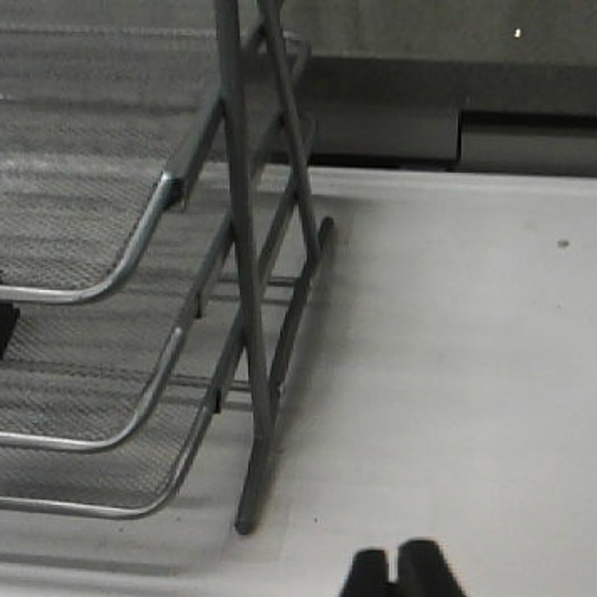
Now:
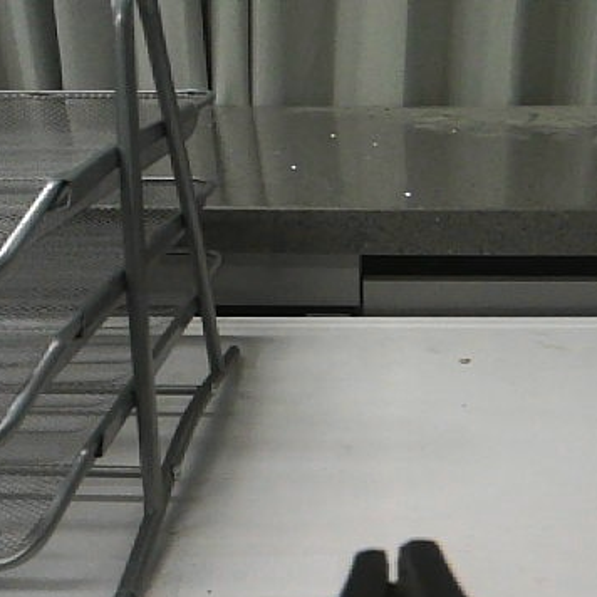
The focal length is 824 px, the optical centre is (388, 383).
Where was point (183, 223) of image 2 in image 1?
[283, 123]
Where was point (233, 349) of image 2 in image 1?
[328, 222]
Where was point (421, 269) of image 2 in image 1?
[525, 122]
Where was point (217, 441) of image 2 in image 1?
[315, 339]
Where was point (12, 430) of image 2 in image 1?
[144, 420]
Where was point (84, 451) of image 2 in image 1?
[204, 409]
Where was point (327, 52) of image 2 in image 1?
out of view
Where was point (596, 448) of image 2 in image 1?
out of view
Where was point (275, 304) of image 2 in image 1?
[368, 157]
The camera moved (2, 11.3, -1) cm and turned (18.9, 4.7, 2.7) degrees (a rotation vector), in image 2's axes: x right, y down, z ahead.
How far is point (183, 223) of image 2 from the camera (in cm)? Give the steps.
In image 1: (283, 123)
Lens distortion: small
Corrected for the turn = (283, 123) rotated by (-18.9, -4.7, -2.7) degrees = (214, 408)
Shift in y = 408 - 223 = 185 px
Pixels from centre = 408 - 383 = 25 px
Depth = (focal length * move down - pixels from centre * move ahead) / shift = (824 * 11.3 - 25 * (-1)) / 185 = (9311.2 - (-25)) / 185 = 9336.2 / 185 = 50.5 cm
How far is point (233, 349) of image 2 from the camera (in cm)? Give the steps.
In image 1: (328, 222)
Lens distortion: small
Corrected for the turn = (328, 222) rotated by (-18.9, -4.7, -2.7) degrees = (259, 501)
Shift in y = 501 - 349 = 152 px
Pixels from centre = 501 - 383 = 118 px
Depth = (focal length * move down - pixels from centre * move ahead) / shift = (824 * 11.3 - 118 * (-1)) / 152 = (9311.2 - (-118)) / 152 = 9429.2 / 152 = 62.0 cm
